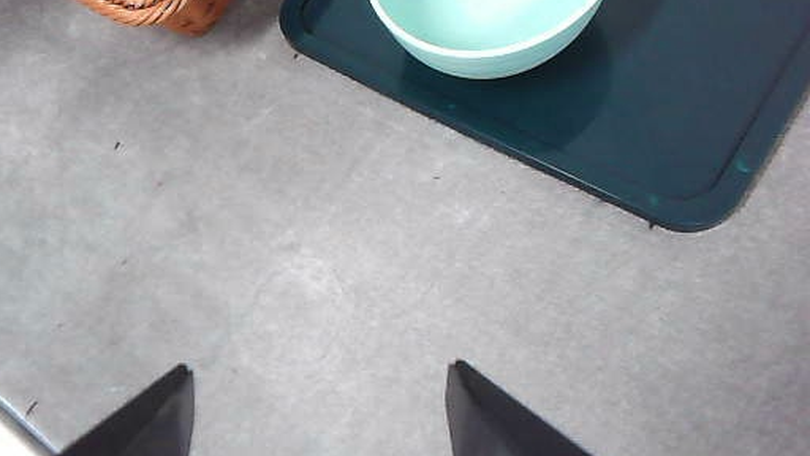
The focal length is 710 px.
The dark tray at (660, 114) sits 288 millimeters from the gripper's fingertips.
